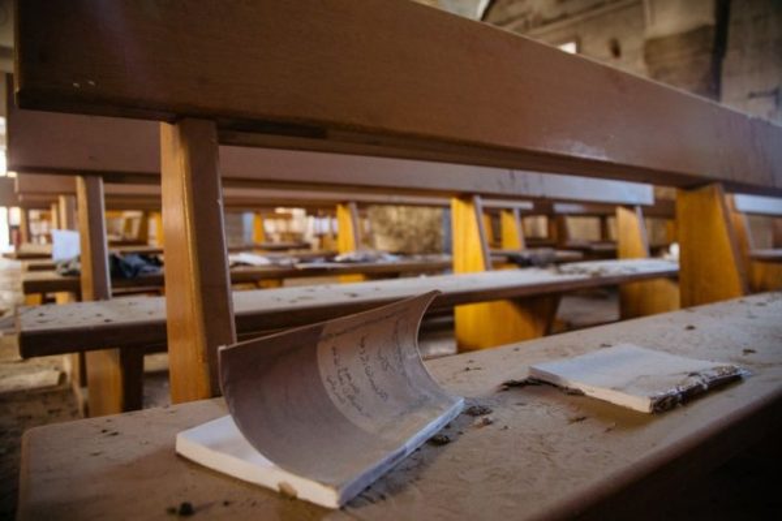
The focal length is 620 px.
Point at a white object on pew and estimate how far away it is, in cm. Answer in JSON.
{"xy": [325, 404], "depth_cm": 47.6}
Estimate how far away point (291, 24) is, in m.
0.633
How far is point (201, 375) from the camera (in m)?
0.612
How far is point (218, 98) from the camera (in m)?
0.596
